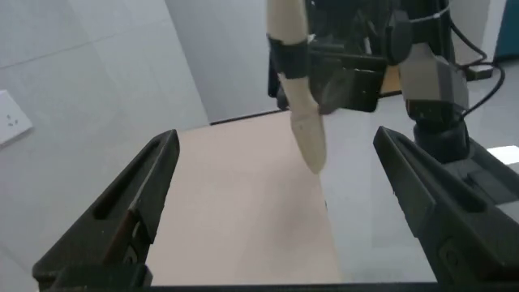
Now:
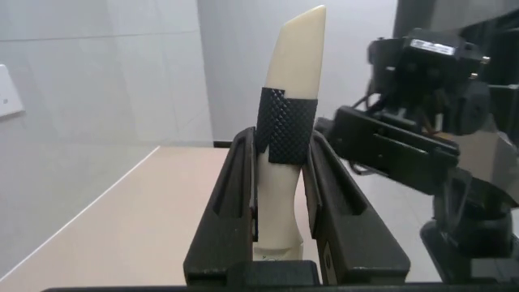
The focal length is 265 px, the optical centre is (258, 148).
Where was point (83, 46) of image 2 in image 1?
[67, 58]
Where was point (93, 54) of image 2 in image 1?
[78, 63]
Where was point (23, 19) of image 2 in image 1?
[10, 45]
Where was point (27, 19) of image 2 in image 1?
[13, 44]
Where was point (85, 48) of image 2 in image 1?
[69, 59]
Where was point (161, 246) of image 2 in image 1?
[180, 217]
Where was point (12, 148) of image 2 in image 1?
[33, 160]
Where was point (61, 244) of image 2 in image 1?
hidden
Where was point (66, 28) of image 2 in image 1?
[47, 45]
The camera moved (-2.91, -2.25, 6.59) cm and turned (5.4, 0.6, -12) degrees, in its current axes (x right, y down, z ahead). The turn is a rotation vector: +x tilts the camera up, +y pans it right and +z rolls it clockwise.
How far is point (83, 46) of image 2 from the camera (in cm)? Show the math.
Same point in image 1: (67, 58)
Lens distortion: small
Without the rotation = (67, 58) rotated by (-5.4, -0.6, 12) degrees = (89, 48)
Shift in x = 89 - 83 = 6 px, too small to triangulate
Depth ≈ 60.7 cm
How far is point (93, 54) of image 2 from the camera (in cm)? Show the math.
Same point in image 1: (78, 63)
Lens distortion: small
Without the rotation = (78, 63) rotated by (-5.4, -0.6, 12) degrees = (98, 55)
Shift in x = 98 - 93 = 5 px, too small to triangulate
Depth ≈ 63.9 cm
